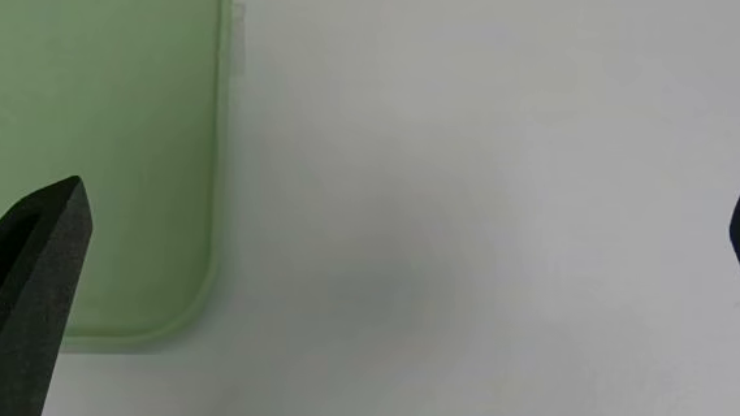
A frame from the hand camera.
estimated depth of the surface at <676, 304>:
0.307 m
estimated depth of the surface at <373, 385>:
0.309 m
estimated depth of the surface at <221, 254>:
0.325 m
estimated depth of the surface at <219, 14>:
0.348 m
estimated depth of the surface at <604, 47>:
0.332 m
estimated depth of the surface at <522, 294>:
0.313 m
